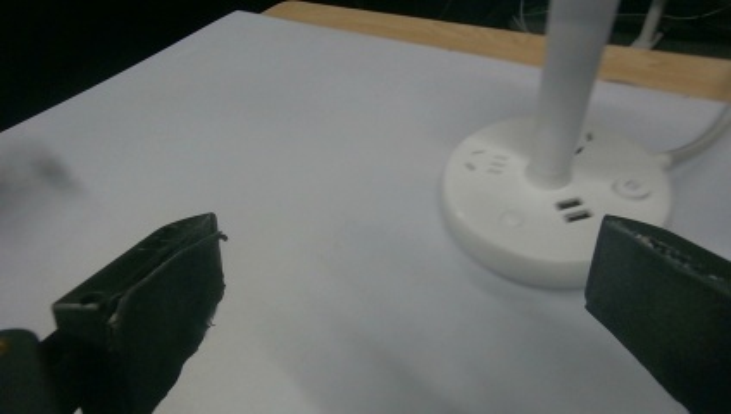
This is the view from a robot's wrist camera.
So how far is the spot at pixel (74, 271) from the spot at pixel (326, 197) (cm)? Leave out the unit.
19.0

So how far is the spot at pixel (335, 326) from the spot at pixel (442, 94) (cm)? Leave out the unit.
22.8

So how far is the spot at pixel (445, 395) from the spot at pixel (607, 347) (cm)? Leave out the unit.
7.9

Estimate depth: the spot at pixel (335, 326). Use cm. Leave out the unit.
20.5

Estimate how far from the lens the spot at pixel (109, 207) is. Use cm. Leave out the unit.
31.3

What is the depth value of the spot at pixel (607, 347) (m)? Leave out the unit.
0.173

